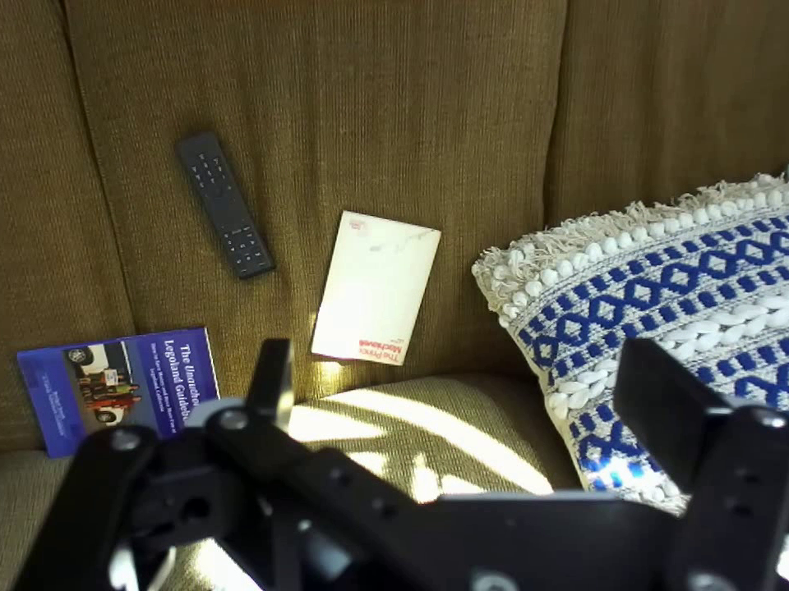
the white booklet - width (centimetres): 12.3
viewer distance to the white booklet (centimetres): 74.0
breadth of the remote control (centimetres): 4.6
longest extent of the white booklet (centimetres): 18.6
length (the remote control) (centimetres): 17.3
